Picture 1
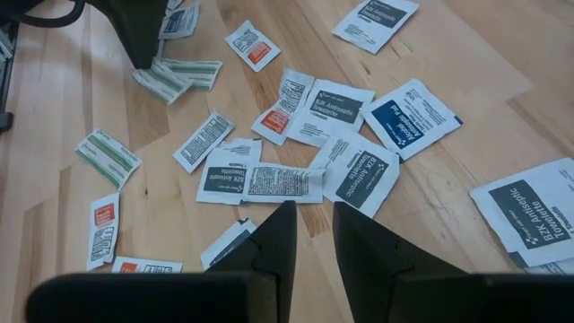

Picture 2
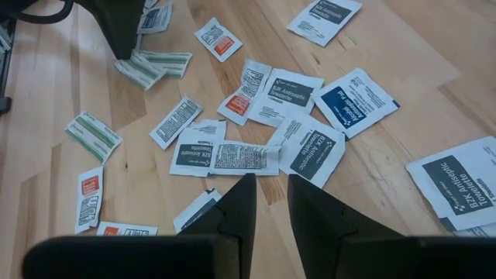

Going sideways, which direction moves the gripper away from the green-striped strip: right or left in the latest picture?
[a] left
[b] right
b

